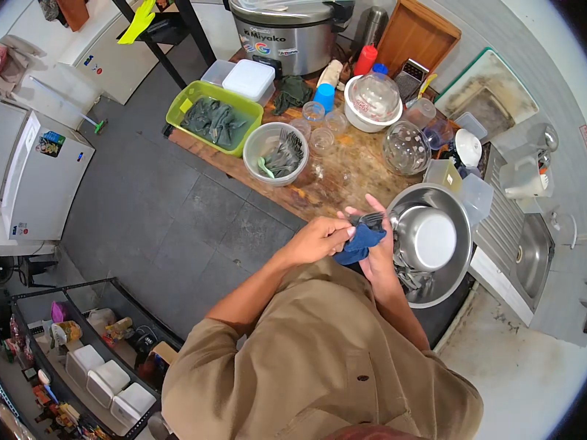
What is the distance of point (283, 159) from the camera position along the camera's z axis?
2.208 feet

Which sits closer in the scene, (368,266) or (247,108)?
(368,266)

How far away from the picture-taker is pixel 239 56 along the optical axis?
0.765 meters

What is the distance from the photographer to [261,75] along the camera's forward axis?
628mm

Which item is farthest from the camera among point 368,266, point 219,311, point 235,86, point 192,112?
point 192,112

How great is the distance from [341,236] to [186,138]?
0.690 meters

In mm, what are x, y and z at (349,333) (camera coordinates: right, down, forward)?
(85, 167, 296)

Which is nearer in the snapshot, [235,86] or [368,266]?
[368,266]

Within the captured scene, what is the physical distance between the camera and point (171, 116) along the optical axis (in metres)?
0.661

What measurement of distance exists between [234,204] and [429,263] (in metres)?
1.215

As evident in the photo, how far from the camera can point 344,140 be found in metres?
0.748

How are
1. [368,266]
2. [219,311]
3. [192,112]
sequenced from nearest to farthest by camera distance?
[219,311]
[368,266]
[192,112]

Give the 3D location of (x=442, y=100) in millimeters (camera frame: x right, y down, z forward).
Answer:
(625, -485, 680)

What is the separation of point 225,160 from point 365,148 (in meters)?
0.497

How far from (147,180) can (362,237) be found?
1668 mm

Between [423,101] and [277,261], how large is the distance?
2.161ft

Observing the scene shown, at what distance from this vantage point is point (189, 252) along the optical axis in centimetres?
143.8

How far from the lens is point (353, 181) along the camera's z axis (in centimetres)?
73.9

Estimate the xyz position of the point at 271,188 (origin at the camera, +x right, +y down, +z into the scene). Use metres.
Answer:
(-0.074, -0.108, 0.761)

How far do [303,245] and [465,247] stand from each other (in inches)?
25.37

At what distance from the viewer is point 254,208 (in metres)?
1.478

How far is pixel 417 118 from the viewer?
62.3 centimetres

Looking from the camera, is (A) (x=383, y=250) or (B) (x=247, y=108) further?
(B) (x=247, y=108)
